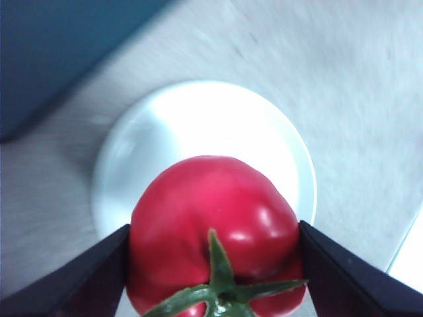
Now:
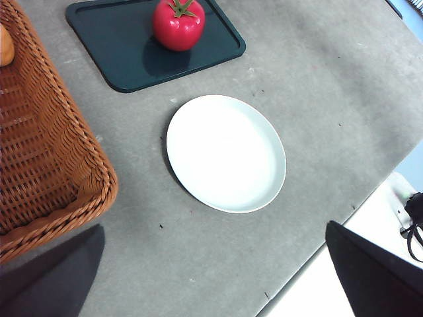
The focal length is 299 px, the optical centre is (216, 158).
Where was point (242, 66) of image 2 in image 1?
[210, 3]
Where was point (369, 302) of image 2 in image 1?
on the gripper
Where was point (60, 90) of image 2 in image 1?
out of view
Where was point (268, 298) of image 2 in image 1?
out of view
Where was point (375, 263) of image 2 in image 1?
on the gripper
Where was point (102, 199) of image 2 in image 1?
out of view
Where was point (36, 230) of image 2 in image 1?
out of view
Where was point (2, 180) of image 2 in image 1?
out of view
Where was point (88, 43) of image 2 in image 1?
out of view
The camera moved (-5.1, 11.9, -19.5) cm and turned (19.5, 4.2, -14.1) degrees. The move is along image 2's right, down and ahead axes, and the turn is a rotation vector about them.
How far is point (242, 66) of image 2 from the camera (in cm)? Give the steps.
Match in image 1: (210, 3)
Lens distortion: small
Corrected for the turn = (210, 3) rotated by (-19.5, -4.2, 14.1) degrees = (212, 116)
Shift in y = 116 - 66 = 50 px
Pixels from centre = 116 - 158 = -42 px
Depth = (focal length * move down - pixels from centre * move ahead) / shift = (299 * 11.9 - (-42) * (-19.5)) / 50 = (3558.1 - 819) / 50 = 2739.1 / 50 = 54.8 cm
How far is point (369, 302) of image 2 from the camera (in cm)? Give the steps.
Match in image 1: it moves with the camera, so can't triangulate
Depth by eye ~ 9.3 cm
